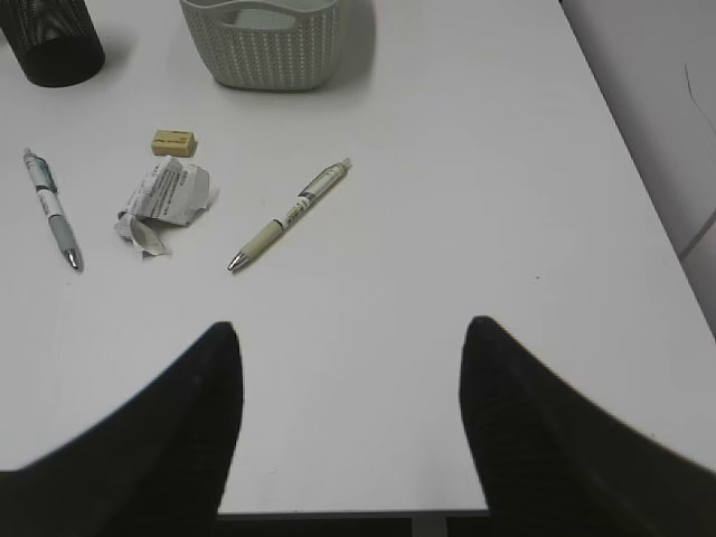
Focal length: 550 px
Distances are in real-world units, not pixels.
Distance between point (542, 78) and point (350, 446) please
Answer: Around 42 centimetres, point to point.
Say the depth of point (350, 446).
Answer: About 33 centimetres.
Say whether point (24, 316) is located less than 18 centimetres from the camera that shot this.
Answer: no
